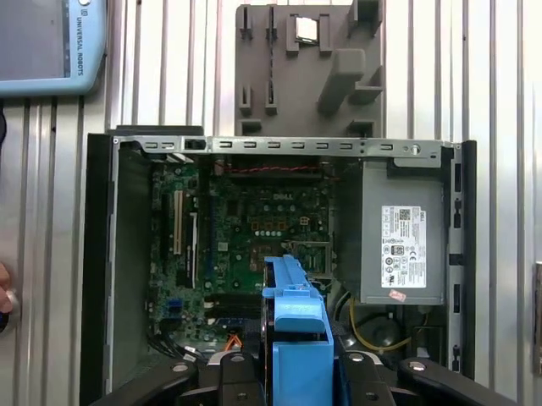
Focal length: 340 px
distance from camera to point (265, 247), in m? approximately 0.458m
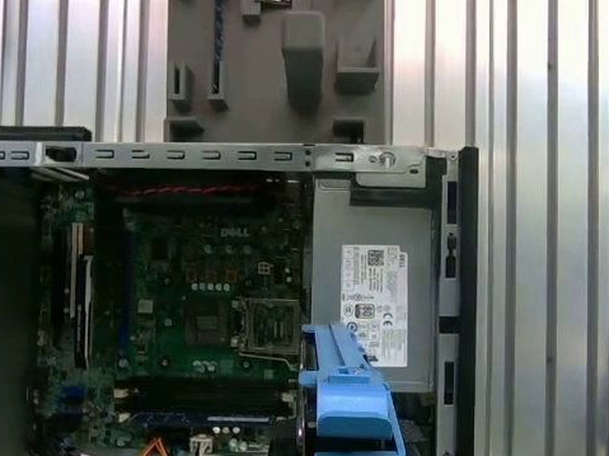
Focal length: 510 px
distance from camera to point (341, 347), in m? approximately 0.173m
